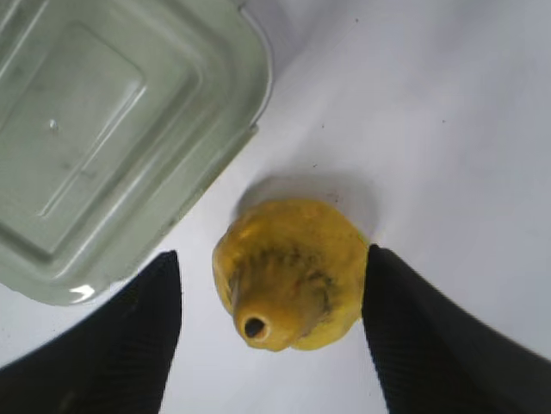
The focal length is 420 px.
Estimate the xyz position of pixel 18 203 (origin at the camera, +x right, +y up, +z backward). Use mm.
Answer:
(-136, -7, -224)

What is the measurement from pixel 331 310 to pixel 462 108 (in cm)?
11.9

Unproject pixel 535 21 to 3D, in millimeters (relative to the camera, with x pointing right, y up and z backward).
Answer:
(121, 79, -199)

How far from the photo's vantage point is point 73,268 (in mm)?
246

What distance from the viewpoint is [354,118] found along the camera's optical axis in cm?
21.4

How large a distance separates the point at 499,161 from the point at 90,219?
22.1 centimetres

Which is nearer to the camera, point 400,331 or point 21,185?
point 400,331

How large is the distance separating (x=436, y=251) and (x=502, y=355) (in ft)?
0.581

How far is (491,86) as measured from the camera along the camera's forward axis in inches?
8.24

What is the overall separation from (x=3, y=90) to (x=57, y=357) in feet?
0.575

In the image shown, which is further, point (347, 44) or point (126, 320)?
point (347, 44)

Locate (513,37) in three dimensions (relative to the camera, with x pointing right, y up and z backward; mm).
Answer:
(112, 73, -202)

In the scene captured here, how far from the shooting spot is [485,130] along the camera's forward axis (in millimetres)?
216

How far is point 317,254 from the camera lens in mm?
177

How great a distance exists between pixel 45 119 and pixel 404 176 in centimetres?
18.3

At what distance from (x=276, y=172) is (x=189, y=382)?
152 millimetres

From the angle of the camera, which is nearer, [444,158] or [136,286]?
[136,286]

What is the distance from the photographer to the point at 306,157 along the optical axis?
222mm

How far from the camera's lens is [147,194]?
0.230m

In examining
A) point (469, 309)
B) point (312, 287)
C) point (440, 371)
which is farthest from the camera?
point (469, 309)

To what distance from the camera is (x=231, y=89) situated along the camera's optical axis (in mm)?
200

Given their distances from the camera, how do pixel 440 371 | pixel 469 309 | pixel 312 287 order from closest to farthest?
pixel 440 371, pixel 312 287, pixel 469 309

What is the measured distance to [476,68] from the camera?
0.678 ft
